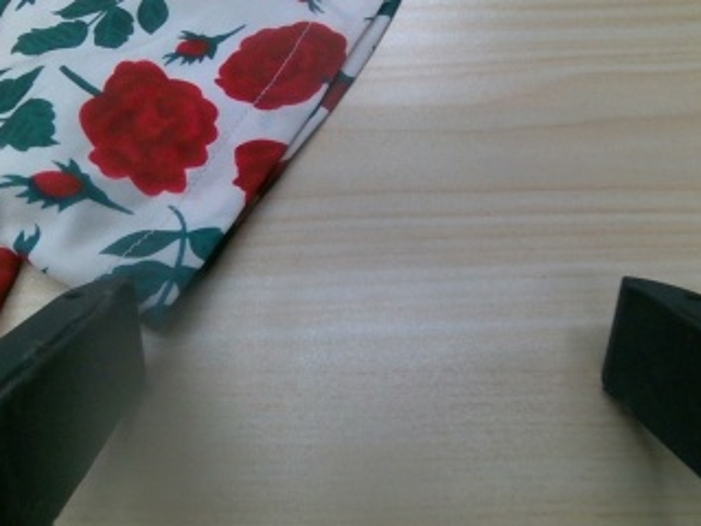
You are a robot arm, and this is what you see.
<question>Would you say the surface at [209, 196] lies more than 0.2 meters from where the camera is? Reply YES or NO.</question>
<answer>NO</answer>
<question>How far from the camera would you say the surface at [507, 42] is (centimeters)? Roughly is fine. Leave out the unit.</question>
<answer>14</answer>
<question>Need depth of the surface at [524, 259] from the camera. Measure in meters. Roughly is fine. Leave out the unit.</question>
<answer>0.11</answer>
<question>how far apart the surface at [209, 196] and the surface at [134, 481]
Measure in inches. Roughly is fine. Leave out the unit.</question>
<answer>2</answer>
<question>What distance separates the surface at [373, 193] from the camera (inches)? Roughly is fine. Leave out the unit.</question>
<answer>5</answer>
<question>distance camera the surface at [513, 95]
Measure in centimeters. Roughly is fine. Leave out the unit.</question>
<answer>13</answer>
